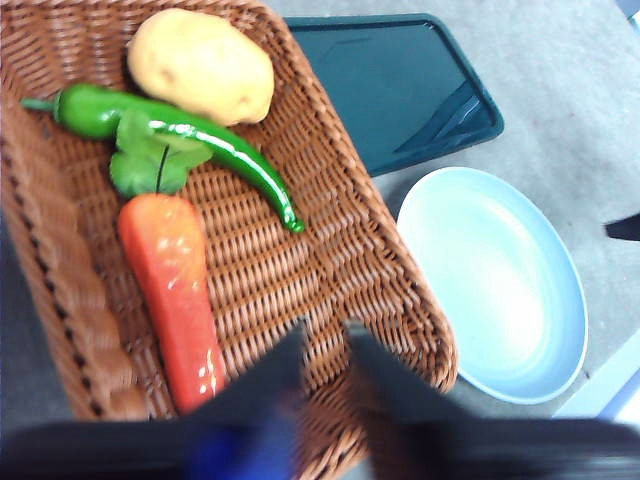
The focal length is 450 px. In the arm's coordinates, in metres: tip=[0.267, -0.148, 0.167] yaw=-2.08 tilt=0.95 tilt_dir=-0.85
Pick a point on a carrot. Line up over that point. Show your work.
Carrot: at (158, 225)
Going straight down, the gripper lands at: (216, 412)
Gap right in the picture ≈ -0.050 m
Gap up in the picture ≈ 0.084 m
Picture right, in the arm's axes = (cos(yaw), sin(yaw)) = (cos(-2.08), sin(-2.08)) = (-0.487, -0.873)
Picture up, in the arm's axes = (-sin(yaw), cos(yaw)) = (0.873, -0.487)
Move = gap right × picture right + gap up × picture up = -0.050 × (-0.487, -0.873) + 0.084 × (0.873, -0.487) = (0.098, 0.003) m
Target = tip + move = (0.267, -0.148) + (0.098, 0.003) = (0.365, -0.145) m
Distance to move = √(0.098² + 0.003²) = 0.098 m
Lined up to begin with (within 0.02 m)? 0.098 ≥ 0.02, so no
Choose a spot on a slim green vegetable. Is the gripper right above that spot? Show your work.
Slim green vegetable: at (87, 109)
Going straight down, the gripper lands at: (216, 412)
Gap right in the picture ≈ -0.099 m
Gap up in the picture ≈ 0.150 m
Picture right, in the arm's axes = (cos(yaw), sin(yaw)) = (cos(-2.08), sin(-2.08)) = (-0.487, -0.873)
Picture up, in the arm's axes = (-sin(yaw), cos(yaw)) = (0.873, -0.487)
Move = gap right × picture right + gap up × picture up = -0.099 × (-0.487, -0.873) + 0.150 × (0.873, -0.487) = (0.179, 0.013) m
Target = tip + move = (0.267, -0.148) + (0.179, 0.013) = (0.446, -0.135) m
Distance to move = √(0.179² + 0.013²) = 0.179 m
Lined up (within 0.02 m)? 0.179 ≥ 0.02, so no
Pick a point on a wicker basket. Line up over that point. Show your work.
Wicker basket: at (347, 267)
Going straight down, the gripper lands at: (216, 412)
Gap right in the picture ≈ 0.072 m
Gap up in the picture ≈ 0.092 m
Picture right, in the arm's axes = (cos(yaw), sin(yaw)) = (cos(-2.08), sin(-2.08)) = (-0.487, -0.873)
Picture up, in the arm's axes = (-sin(yaw), cos(yaw)) = (0.873, -0.487)
Move = gap right × picture right + gap up × picture up = 0.072 × (-0.487, -0.873) + 0.092 × (0.873, -0.487) = (0.045, -0.108) m
Target = tip + move = (0.267, -0.148) + (0.045, -0.108) = (0.312, -0.256) m
Distance to move = √(0.045² + (-0.108)²) = 0.117 m
Lined up to begin with (within 0.02 m)? 0.117 ≥ 0.02, so no
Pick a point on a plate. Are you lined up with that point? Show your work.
Plate: at (494, 260)
Going straight down, the gripper lands at: (216, 412)
Gap right in the picture ≈ 0.233 m
Gap up in the picture ≈ 0.142 m
Picture right, in the arm's axes = (cos(yaw), sin(yaw)) = (cos(-2.08), sin(-2.08)) = (-0.487, -0.873)
Picture up, in the arm's axes = (-sin(yaw), cos(yaw)) = (0.873, -0.487)
Move = gap right × picture right + gap up × picture up = 0.233 × (-0.487, -0.873) + 0.142 × (0.873, -0.487) = (0.010, -0.273) m
Target = tip + move = (0.267, -0.148) + (0.010, -0.273) = (0.277, -0.421) m
Distance to move = √(0.010² + (-0.273)²) = 0.273 m
Lined up (within 0.02 m)? 0.273 ≥ 0.02, so no
